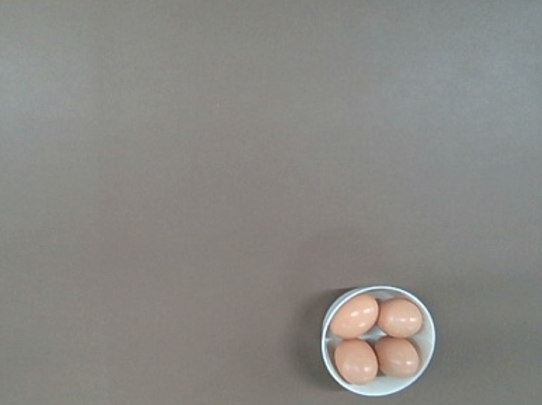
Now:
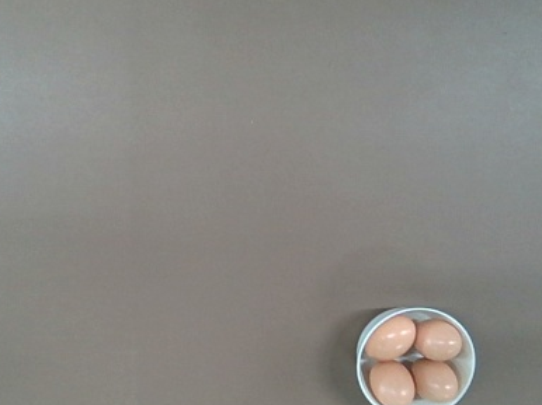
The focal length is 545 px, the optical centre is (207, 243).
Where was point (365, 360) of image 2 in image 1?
[330, 339]
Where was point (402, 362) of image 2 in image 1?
[365, 340]
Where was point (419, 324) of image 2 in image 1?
[381, 302]
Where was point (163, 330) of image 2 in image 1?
[132, 312]
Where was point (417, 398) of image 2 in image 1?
[380, 374]
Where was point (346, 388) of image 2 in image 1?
[312, 367]
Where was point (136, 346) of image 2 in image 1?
[106, 329]
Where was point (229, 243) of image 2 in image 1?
[197, 225]
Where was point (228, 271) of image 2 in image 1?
[195, 253]
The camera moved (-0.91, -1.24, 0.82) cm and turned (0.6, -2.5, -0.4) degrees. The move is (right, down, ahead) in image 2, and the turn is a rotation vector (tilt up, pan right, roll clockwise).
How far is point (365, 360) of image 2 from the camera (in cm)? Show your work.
Same point in image 1: (330, 339)
Lens distortion: small
Corrected for the turn = (330, 339) rotated by (-0.6, 2.5, 0.4) degrees = (355, 347)
Disparity in y = 347 - 360 = -13 px
Pixels from centre = 347 - 243 = 104 px
Depth = (focal length * move down - pixels from centre * move ahead) / disparity = (545 * (-1.24) - 104 * 0.82) / (-13) = (-675.8 - 85.28) / (-13) = -761.08 / (-13) = 58.5 cm
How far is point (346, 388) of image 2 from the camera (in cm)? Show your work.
Same point in image 1: (312, 367)
Lens distortion: small
Corrected for the turn = (312, 367) rotated by (-0.6, 2.5, 0.4) degrees = (336, 375)
Disparity in y = 375 - 388 = -13 px
Pixels from centre = 375 - 243 = 132 px
Depth = (focal length * move down - pixels from centre * move ahead) / disparity = (545 * (-1.24) - 132 * 0.82) / (-13) = (-675.8 - 108.24) / (-13) = -784.04 / (-13) = 60.3 cm
